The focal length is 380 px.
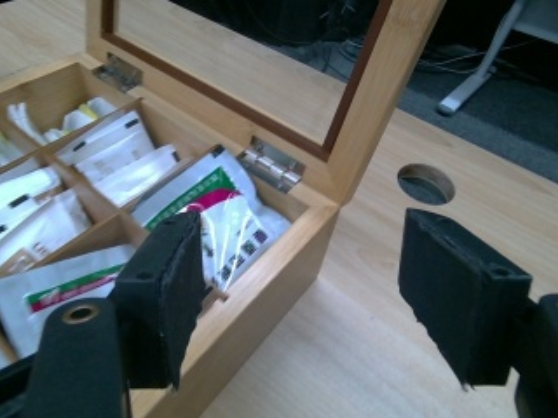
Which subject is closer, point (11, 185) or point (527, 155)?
point (11, 185)

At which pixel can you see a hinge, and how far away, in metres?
(271, 166), 0.217 metres

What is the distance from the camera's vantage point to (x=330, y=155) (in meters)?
0.198

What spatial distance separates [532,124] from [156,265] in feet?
6.115

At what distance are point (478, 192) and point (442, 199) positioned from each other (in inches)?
1.28

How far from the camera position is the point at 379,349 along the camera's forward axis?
230 mm

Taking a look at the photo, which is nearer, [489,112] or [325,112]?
[325,112]

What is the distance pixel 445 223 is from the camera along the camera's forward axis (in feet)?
0.303

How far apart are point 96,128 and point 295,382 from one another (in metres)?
0.190

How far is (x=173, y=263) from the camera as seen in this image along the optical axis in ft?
0.250

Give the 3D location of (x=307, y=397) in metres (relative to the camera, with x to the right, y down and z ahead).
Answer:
(0.016, 0.104, 0.208)

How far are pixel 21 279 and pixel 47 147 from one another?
3.65 inches

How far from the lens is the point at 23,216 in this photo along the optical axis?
19.1 centimetres

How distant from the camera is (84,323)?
0.062 m

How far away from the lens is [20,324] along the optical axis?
0.460 feet

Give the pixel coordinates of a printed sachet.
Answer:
(227, 218)

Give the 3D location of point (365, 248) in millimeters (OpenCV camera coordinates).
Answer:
(63, 29, 278)

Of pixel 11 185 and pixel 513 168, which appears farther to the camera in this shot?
pixel 513 168

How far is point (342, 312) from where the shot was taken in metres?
0.242
